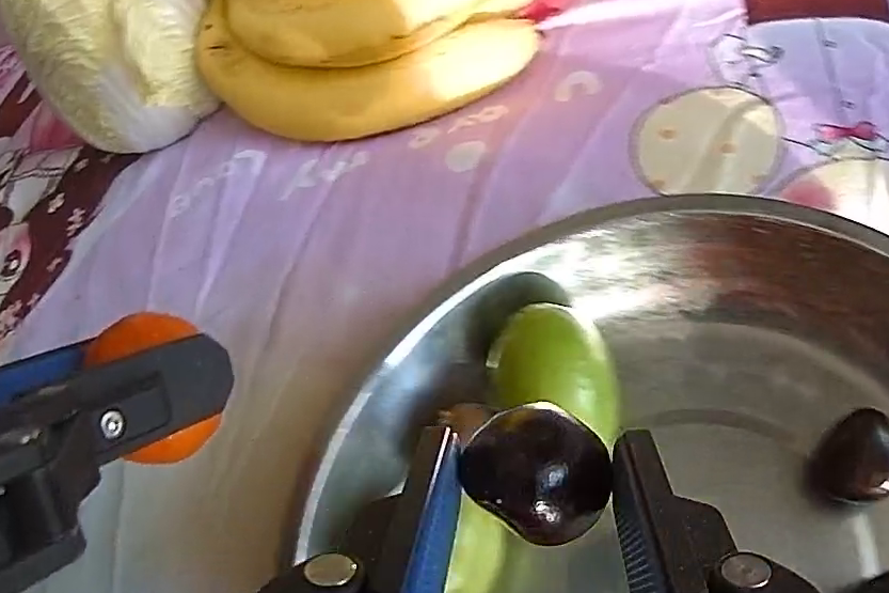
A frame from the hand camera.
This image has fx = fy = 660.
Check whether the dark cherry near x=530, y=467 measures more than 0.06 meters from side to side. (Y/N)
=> N
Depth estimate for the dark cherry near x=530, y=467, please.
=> 0.114 meters
